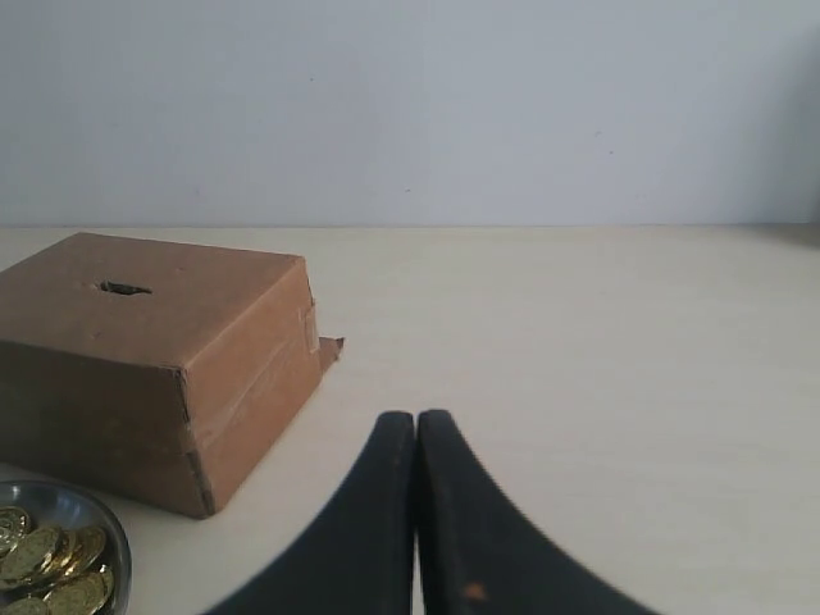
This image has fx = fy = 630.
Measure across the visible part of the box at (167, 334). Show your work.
Physical size ~ 17.5 cm
Edges: (149, 503), (177, 244)
Size in pixels = sqrt((177 - 149)**2 + (503 - 244)**2) = 261 px
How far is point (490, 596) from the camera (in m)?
0.062
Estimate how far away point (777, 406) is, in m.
0.433
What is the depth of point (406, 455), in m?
0.097
